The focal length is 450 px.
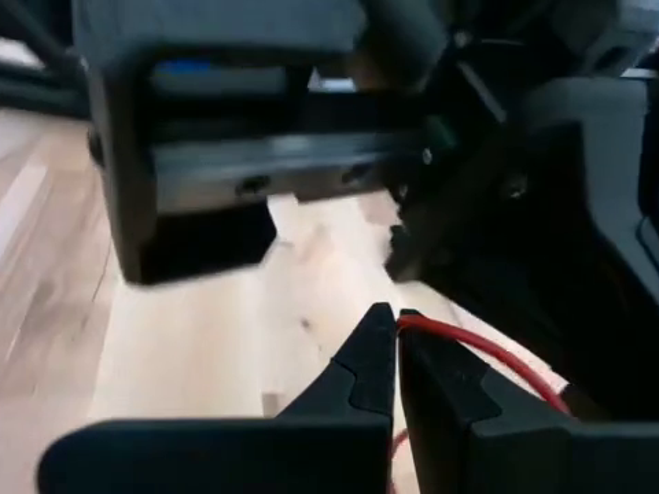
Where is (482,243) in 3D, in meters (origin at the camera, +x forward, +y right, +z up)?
(0.100, 0.035, 0.001)

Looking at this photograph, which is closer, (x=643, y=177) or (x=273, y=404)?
(x=643, y=177)

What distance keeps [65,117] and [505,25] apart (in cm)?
48.5

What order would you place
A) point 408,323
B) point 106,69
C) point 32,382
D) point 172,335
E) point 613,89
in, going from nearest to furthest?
point 106,69 → point 613,89 → point 408,323 → point 32,382 → point 172,335

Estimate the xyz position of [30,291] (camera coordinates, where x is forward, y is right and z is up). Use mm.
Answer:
(284, -184, -28)

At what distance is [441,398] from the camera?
0.224ft

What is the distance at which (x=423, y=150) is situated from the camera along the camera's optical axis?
0.09 m

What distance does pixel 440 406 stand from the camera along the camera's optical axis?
6.9cm

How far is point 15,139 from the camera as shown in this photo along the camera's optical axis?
40.9 centimetres

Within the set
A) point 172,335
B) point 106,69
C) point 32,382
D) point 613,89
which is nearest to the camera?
point 106,69

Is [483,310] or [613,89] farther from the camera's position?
[483,310]

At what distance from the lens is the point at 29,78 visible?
0.47m

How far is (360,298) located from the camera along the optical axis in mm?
365

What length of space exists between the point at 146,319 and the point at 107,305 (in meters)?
0.03

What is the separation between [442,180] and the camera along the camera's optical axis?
8.7 centimetres

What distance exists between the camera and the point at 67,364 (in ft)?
0.83

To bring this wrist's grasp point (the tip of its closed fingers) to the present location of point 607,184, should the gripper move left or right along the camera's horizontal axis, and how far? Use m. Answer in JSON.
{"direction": "right", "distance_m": 0.033}

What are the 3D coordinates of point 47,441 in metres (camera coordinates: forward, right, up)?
(0.219, -0.135, -0.093)

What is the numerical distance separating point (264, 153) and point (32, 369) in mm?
239

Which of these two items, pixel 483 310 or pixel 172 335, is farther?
pixel 172 335

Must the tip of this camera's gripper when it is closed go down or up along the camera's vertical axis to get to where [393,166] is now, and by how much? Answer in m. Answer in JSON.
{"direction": "up", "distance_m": 0.035}

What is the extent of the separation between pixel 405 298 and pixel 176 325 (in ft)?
0.61

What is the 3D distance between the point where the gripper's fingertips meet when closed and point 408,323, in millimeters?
15

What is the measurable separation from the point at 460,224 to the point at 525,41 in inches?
1.53

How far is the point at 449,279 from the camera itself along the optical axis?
10.8cm

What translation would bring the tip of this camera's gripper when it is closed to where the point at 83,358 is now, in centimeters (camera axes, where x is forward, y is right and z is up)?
(14.9, -15.5, -4.4)

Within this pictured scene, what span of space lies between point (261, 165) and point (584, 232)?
0.06 meters
